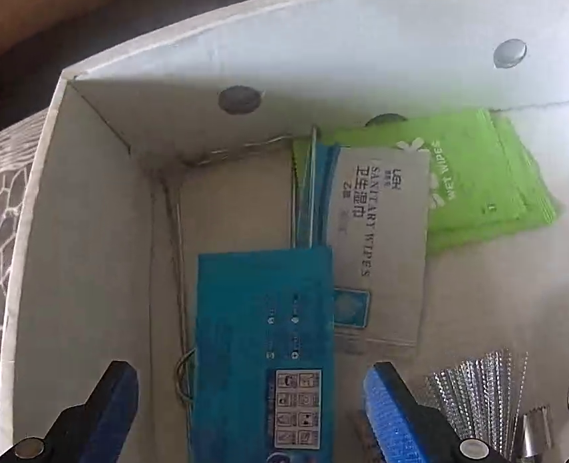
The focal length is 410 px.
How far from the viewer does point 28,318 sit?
14.2 cm

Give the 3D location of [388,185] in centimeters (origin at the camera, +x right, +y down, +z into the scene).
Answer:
(6.0, -2.7, 22.9)

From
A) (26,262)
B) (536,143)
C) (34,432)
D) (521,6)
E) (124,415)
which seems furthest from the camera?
(536,143)

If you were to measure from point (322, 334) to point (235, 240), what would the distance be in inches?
3.68

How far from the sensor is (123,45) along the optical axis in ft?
0.64

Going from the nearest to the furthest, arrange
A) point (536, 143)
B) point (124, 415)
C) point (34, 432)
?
point (124, 415)
point (34, 432)
point (536, 143)

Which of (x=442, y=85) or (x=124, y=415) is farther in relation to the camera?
(x=442, y=85)

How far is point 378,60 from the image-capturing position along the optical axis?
21.0 centimetres

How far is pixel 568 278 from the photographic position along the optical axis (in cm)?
19.0

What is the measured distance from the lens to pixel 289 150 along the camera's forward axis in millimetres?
256

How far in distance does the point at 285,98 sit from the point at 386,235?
0.10 m

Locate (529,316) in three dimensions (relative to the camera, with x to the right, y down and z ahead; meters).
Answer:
(0.133, 0.043, 0.189)

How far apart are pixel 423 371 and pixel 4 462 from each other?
0.600 ft

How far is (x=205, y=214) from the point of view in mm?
252

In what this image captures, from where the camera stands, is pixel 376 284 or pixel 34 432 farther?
pixel 376 284

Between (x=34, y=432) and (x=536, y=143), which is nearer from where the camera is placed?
(x=34, y=432)

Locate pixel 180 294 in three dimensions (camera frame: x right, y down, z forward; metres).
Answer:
(-0.060, 0.037, 0.231)

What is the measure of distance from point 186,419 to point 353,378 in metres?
0.09

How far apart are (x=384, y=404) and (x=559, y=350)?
0.15 metres

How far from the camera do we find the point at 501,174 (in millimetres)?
221

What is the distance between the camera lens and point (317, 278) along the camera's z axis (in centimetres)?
17.9

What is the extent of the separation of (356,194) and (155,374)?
15.3cm

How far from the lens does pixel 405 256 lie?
21.2 cm
